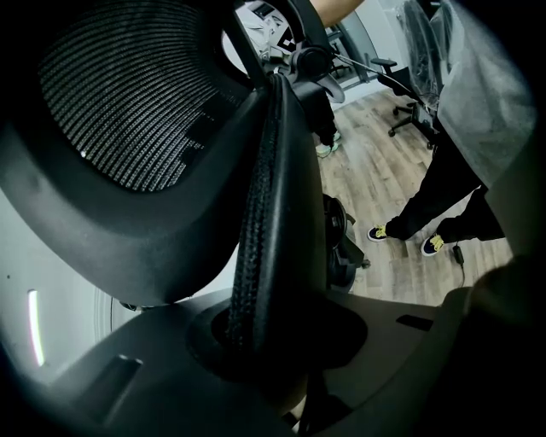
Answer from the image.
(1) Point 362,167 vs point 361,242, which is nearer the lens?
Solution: Point 361,242.
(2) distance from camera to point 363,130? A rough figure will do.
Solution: 42in.
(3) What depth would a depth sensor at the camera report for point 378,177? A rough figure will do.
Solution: 34in.
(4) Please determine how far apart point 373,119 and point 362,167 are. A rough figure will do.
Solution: 28in.
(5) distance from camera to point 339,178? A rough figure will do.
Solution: 45in.
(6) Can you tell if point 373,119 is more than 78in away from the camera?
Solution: No.
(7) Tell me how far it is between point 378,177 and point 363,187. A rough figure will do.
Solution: 6in.
